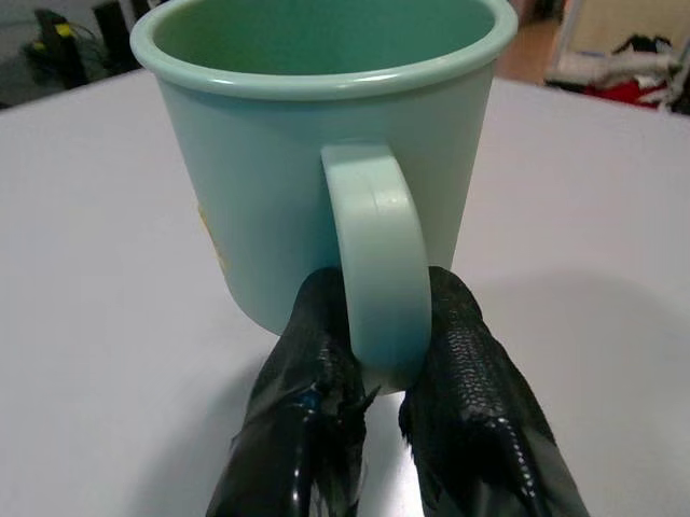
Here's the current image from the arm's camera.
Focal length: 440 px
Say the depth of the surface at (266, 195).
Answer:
8.7 centimeters
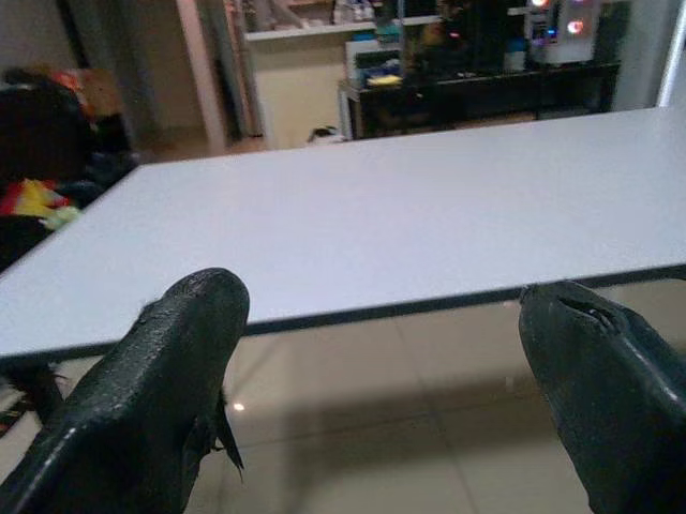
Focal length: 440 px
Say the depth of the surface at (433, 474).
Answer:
84.3 centimeters
